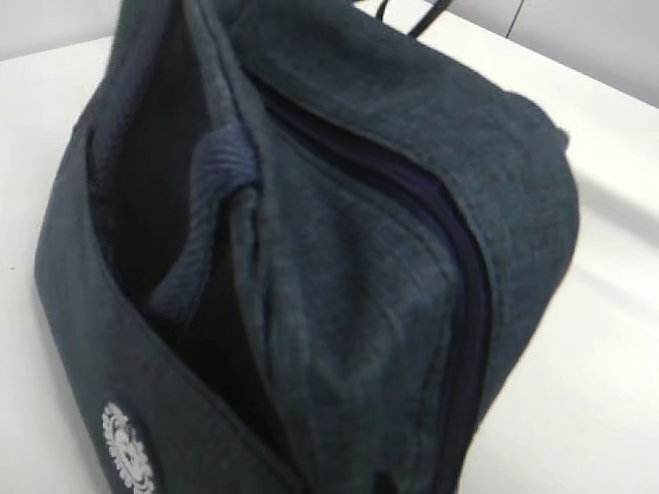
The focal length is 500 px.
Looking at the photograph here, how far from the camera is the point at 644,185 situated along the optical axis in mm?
373

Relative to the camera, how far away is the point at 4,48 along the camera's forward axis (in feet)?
1.188

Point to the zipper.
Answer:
[458,247]

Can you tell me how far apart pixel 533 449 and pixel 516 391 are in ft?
0.089

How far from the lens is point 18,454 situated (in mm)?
197

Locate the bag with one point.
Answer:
(361, 257)

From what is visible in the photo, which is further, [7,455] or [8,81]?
[8,81]

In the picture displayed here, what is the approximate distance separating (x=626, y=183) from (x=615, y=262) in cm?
8.1

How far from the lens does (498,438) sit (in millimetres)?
241

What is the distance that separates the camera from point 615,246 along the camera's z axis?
0.330 metres

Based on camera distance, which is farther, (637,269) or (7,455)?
(637,269)

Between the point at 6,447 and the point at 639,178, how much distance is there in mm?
415

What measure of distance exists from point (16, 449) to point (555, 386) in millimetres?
246

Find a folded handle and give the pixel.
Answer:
(206, 227)

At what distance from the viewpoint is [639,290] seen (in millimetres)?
313

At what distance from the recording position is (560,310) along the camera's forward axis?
29.1 cm

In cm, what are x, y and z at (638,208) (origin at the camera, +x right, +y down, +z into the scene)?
(21.4, -1.7, 35.6)

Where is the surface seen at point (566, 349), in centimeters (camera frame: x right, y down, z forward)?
(12.7, 6.3, 27.6)

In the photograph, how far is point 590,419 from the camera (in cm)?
25.7
